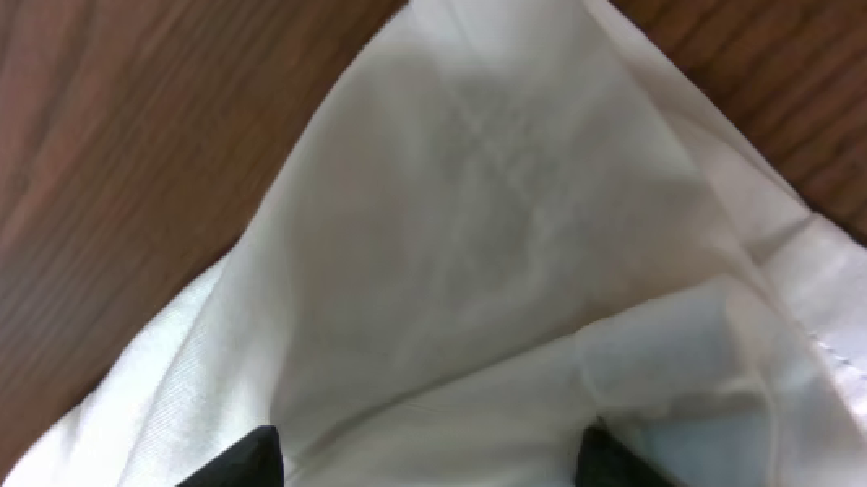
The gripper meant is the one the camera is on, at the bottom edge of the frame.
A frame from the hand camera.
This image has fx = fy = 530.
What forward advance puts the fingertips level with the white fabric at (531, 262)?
2.0 cm
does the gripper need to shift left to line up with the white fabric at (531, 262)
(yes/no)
no
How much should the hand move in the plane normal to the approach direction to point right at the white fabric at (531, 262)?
right by 1.8 cm / up by 3.2 cm
